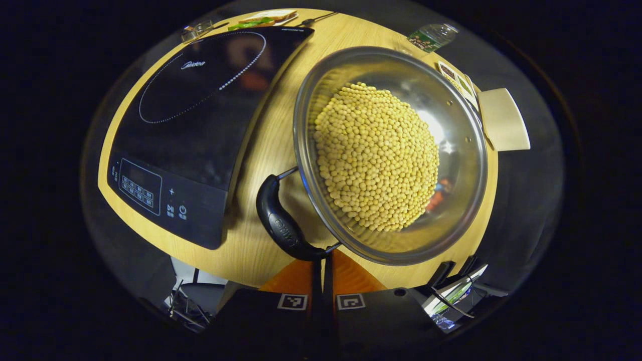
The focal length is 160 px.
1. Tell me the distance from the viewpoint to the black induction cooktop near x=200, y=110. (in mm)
91
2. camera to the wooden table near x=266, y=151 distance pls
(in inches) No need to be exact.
6
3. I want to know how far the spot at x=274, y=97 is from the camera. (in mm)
138
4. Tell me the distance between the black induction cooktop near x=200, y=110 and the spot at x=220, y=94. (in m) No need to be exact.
0.02
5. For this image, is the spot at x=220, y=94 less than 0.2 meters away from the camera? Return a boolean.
true
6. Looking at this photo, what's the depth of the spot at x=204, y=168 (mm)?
93
